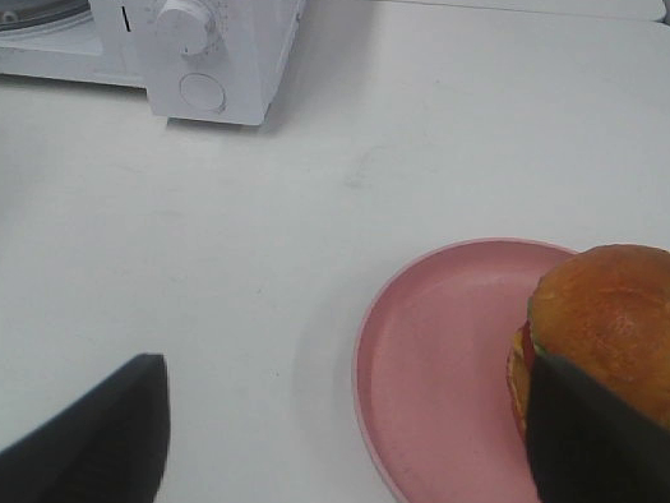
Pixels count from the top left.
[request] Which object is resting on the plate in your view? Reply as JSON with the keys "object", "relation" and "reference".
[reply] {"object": "burger", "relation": "on", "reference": "plate"}
[request] Distance, the burger at <638, 330> to the pink plate at <434, 384>?
[reply] 141 millimeters.
[request] How far does the camera sit from the spot at <285, 464>?
[reply] 357 millimeters.
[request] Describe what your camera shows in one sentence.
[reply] A burger sits on a pink plate on a pale surface, with part of a grey appliance with a knob at the upper left and dark, blurry gripper fingers at the bottom edge.
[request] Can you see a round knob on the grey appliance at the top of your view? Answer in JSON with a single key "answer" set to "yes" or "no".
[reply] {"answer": "yes"}
[request] Seen from the camera, which is farther off, the pink plate at <434, 384> or the burger at <638, 330>?
[reply] The pink plate.
